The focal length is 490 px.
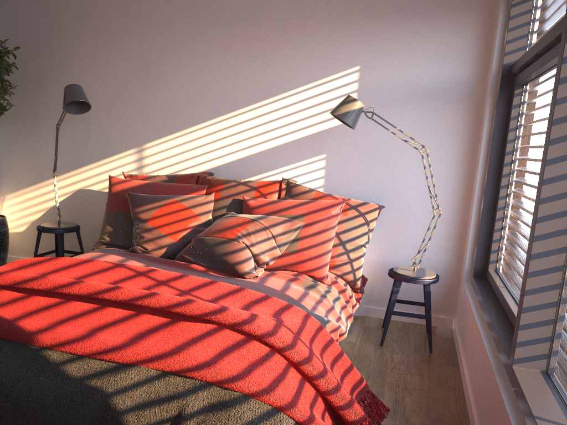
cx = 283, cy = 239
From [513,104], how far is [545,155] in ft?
4.65

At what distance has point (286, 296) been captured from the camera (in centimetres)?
260

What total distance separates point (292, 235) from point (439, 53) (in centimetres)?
165

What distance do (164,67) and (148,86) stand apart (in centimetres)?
21

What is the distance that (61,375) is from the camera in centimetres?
184

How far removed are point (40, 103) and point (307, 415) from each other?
3861 mm

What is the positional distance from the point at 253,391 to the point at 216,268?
126cm

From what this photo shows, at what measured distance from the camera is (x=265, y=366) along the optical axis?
1.80 meters

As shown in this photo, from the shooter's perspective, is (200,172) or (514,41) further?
(200,172)

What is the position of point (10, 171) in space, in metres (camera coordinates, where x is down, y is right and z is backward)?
(-0.63, -2.50, -4.50)

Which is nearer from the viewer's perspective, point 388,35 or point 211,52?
point 388,35

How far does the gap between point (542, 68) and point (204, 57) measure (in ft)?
8.02

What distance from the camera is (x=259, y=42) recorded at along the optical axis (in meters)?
3.70

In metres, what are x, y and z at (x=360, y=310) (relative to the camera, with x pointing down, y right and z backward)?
(0.54, 0.58, -3.73)

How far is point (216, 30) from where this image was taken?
12.4 ft

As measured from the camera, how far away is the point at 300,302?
260cm

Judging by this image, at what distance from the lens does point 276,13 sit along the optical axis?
363 centimetres

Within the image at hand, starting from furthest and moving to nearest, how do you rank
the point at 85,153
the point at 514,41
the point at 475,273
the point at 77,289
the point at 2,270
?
1. the point at 85,153
2. the point at 475,273
3. the point at 514,41
4. the point at 2,270
5. the point at 77,289

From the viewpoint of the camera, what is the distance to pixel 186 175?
382 centimetres

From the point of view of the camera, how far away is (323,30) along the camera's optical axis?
357 cm

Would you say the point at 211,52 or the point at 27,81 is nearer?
the point at 211,52

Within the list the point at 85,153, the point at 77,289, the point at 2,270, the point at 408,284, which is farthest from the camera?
the point at 85,153

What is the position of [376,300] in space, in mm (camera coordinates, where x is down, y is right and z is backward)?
(472, 724, -3805)
